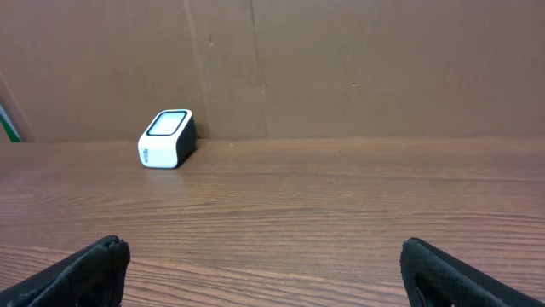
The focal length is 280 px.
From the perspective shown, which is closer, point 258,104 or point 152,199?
point 152,199

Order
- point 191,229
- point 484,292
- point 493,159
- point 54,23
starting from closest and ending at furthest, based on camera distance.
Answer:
point 484,292 < point 191,229 < point 493,159 < point 54,23

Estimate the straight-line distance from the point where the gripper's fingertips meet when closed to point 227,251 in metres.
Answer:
0.269

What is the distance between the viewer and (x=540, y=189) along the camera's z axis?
1.259 ft

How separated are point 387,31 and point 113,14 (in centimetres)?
58.2

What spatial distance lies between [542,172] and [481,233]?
202 mm

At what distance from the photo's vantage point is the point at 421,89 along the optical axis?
537 mm

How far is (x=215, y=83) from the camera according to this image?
2.058ft

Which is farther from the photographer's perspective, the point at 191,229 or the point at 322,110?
the point at 322,110

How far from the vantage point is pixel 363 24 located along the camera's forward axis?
1.666 ft

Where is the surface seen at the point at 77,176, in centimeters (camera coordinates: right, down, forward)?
(-40.9, 5.1, 58.3)

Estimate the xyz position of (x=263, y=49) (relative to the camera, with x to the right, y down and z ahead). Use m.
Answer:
(-0.013, -0.213, 0.569)

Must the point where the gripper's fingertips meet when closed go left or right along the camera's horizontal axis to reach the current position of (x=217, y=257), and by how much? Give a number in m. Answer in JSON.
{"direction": "left", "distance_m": 0.064}

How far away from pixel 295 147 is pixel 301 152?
1.18 inches

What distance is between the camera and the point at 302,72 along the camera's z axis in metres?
0.572

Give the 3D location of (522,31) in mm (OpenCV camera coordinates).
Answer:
(425, -202, 461)

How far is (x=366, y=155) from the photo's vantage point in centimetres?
52.7

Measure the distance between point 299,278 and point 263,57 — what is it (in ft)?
1.437

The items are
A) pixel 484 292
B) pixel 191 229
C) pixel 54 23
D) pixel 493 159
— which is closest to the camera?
pixel 484 292

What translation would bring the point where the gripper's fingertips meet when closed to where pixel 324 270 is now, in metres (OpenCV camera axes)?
(0.061, 0.095, 0.208)

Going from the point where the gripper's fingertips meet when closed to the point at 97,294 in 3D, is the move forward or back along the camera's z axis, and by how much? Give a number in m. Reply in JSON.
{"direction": "back", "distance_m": 0.017}

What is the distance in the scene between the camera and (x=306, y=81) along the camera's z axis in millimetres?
579

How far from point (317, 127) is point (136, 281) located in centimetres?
44.9

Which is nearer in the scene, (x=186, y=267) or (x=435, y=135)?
(x=186, y=267)

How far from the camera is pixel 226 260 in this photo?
332 millimetres

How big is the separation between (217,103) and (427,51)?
444mm

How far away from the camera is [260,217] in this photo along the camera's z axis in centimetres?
39.6
